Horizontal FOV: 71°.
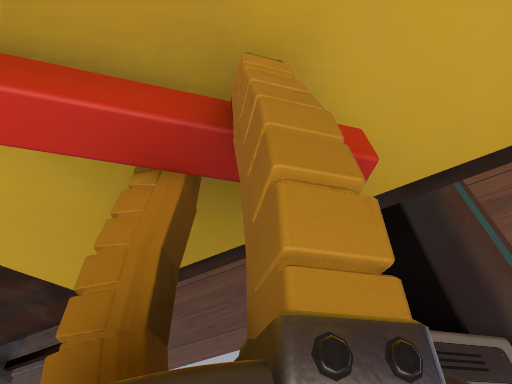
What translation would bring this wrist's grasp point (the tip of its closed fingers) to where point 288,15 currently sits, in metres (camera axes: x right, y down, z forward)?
(0.020, -0.056, 0.005)

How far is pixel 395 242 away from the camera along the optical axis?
720mm

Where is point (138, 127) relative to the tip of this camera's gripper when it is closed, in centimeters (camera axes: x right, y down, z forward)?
(-3.0, -0.5, -2.7)

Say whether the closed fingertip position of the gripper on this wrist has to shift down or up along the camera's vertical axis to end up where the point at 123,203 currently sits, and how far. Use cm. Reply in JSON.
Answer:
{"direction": "down", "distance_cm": 1.9}

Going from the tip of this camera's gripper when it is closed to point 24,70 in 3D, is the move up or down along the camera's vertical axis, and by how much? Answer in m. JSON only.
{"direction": "up", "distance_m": 0.022}

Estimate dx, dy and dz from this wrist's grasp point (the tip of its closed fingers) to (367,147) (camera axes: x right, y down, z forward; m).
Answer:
(0.049, -0.001, -0.006)

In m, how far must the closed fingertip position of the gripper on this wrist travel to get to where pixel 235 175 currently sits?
0.014

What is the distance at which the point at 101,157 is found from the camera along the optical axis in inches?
4.71

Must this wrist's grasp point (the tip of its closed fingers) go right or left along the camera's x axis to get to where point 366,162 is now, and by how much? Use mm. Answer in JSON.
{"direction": "right", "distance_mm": 47}

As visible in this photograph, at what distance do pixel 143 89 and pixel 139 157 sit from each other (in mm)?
23

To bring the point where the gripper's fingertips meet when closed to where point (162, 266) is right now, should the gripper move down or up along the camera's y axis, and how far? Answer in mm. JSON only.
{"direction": "down", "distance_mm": 37}

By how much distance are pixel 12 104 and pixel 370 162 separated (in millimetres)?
117

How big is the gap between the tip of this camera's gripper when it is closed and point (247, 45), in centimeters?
4.9

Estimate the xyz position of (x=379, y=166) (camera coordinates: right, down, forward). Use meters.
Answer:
(0.082, -0.017, 0.238)

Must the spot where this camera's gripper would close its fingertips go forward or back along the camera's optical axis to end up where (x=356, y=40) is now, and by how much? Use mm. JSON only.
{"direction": "forward", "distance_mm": 19}

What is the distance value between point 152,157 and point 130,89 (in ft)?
0.077

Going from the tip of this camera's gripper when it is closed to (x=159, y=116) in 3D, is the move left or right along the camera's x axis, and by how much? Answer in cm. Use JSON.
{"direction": "left", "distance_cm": 2.3}

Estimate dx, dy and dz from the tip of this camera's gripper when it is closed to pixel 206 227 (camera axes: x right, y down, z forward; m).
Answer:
(-0.029, 0.042, 0.124)

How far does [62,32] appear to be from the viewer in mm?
137

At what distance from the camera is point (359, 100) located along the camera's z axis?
18.8cm
